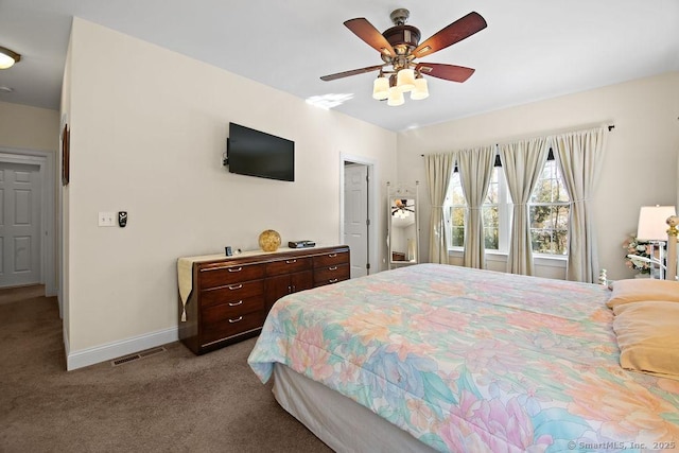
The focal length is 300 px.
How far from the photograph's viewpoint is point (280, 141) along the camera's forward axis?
3.70m

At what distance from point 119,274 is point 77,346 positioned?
1.99 feet

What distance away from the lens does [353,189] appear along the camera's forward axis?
5312 millimetres

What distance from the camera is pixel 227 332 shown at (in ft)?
9.20

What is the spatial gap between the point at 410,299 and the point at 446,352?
2.40ft

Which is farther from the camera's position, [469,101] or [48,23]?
[469,101]

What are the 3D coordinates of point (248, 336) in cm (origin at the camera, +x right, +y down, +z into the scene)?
(-89, 108, 298)

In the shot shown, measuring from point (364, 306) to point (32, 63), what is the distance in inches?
160

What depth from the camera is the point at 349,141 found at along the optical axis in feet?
15.3

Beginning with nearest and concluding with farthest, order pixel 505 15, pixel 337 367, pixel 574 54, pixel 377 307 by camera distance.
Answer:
1. pixel 337 367
2. pixel 377 307
3. pixel 505 15
4. pixel 574 54

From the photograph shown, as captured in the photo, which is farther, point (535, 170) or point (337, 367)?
point (535, 170)

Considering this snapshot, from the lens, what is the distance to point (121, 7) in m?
2.29

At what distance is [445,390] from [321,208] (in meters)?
3.44

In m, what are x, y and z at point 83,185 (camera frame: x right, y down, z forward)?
(-2.07, -0.33, 2.46)

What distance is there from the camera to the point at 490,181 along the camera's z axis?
4387 millimetres

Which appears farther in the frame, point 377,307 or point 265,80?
point 265,80

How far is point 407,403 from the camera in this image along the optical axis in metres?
1.14

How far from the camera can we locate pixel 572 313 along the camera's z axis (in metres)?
1.63

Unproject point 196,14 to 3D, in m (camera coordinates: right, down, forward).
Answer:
(-1.10, -1.64, 2.35)

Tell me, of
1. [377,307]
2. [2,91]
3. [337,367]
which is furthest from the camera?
[2,91]

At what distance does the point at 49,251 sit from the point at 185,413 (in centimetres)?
440

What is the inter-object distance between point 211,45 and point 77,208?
180 centimetres

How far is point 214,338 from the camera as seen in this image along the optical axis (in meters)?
2.72
